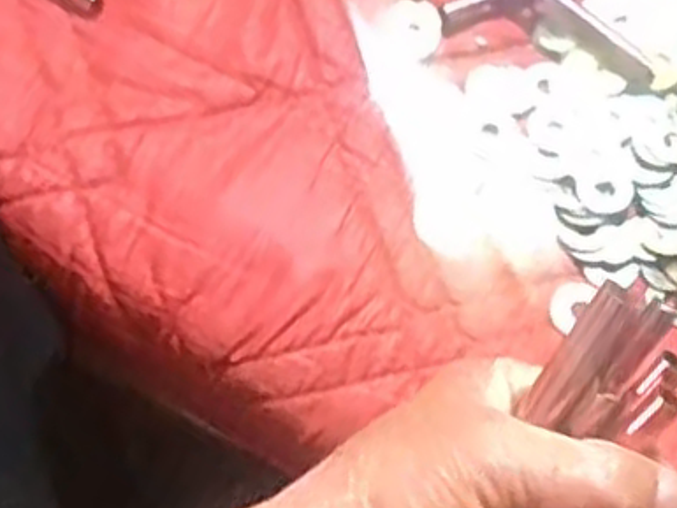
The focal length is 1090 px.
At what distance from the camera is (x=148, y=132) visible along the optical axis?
441mm

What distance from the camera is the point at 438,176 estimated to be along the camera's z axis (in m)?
0.44

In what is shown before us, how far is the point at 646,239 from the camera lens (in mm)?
423

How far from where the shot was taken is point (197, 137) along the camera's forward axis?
440mm

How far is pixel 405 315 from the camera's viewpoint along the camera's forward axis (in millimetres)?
415

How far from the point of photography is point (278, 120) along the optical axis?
44.6cm

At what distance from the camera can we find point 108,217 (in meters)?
0.43

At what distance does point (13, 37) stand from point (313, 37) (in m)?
0.12

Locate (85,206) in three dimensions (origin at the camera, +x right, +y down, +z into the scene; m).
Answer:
(-0.097, -0.017, 0.427)

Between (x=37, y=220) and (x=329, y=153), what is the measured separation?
4.55 inches

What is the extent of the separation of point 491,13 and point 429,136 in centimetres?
6.4

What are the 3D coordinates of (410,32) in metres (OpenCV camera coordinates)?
(0.030, -0.091, 0.460)

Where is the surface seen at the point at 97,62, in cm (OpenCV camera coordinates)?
(-9.6, -7.6, 45.1)

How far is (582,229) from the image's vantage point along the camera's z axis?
0.43 meters

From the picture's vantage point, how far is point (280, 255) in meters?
0.42
